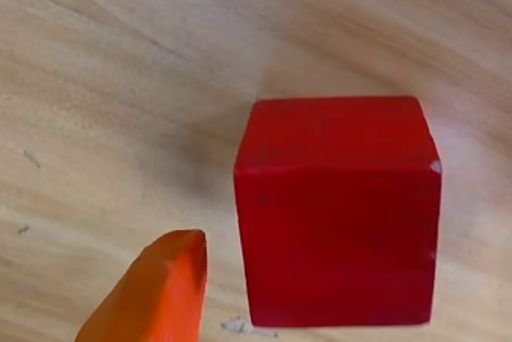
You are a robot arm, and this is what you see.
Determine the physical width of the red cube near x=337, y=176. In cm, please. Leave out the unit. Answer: 3.9
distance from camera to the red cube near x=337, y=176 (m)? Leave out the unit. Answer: 0.113
